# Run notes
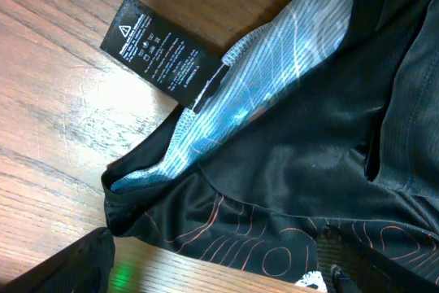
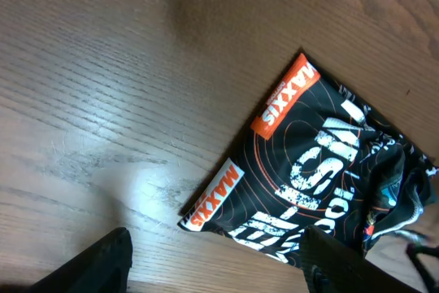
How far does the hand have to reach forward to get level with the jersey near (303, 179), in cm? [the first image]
~7.5 centimeters
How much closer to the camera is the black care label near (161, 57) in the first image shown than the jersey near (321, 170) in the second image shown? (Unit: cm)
9.4 centimeters
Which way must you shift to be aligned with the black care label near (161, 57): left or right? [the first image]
left
